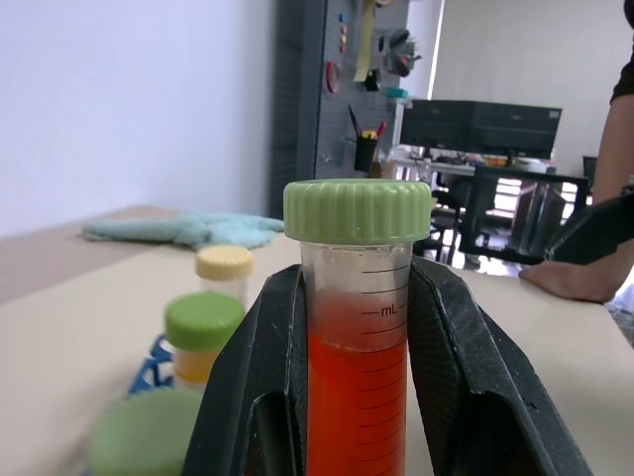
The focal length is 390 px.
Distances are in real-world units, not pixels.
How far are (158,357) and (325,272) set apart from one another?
21.2 cm

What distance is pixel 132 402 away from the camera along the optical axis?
0.113 m

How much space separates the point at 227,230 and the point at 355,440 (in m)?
0.526

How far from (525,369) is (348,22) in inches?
50.22

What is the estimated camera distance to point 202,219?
24.07 inches

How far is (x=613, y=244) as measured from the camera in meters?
0.199

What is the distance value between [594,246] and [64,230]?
0.682 meters

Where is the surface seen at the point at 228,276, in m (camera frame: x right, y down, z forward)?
(-0.052, 0.021, 0.230)

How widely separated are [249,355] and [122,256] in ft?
1.735

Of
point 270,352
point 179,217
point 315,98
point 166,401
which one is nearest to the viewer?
point 270,352

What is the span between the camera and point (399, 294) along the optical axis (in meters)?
0.088

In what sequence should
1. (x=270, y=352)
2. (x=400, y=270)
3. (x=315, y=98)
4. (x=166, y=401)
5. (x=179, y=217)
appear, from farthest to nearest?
(x=315, y=98), (x=179, y=217), (x=166, y=401), (x=400, y=270), (x=270, y=352)

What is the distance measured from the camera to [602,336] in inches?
16.87

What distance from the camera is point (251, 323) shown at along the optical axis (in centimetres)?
7.3

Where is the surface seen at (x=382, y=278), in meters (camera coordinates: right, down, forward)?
(0.014, 0.008, 0.084)

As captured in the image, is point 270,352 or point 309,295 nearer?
point 270,352

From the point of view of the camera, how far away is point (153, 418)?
0.355 ft

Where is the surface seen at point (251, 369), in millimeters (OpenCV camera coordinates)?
(-10, 21, 62)

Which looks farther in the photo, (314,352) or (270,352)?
(314,352)

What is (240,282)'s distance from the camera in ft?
0.779

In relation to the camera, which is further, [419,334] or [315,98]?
[315,98]

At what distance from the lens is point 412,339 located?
3.46 inches

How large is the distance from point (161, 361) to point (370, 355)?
8.17 inches
